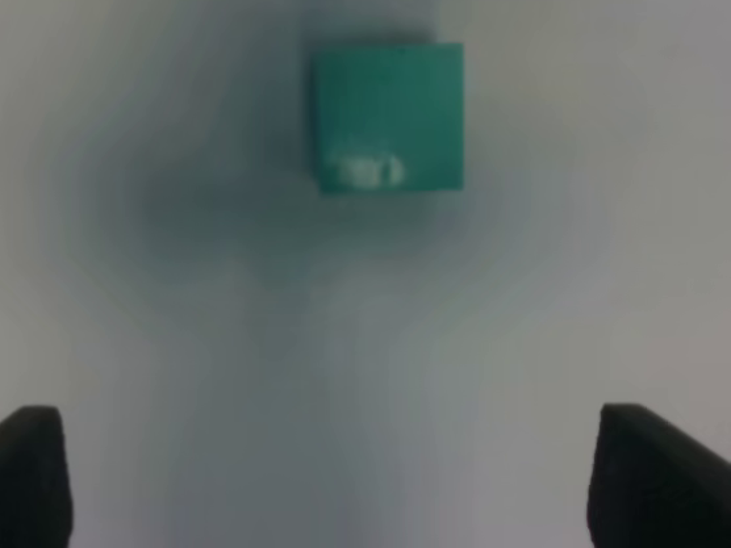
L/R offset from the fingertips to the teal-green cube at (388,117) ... Right: 0.017 m
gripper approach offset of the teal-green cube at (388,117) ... 0.114 m
